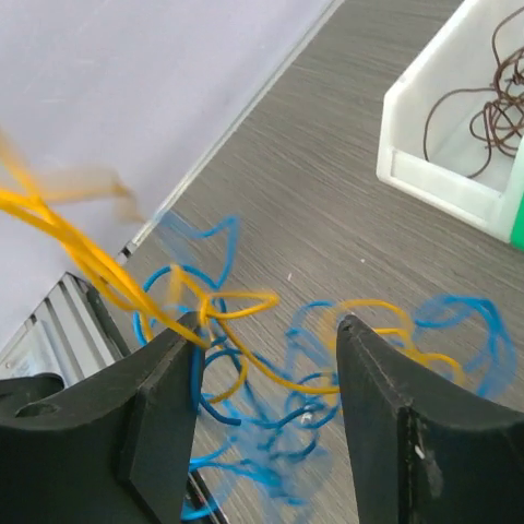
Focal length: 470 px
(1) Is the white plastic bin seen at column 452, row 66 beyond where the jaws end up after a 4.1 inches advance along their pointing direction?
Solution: yes
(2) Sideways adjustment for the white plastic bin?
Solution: 5.3 inches to the right
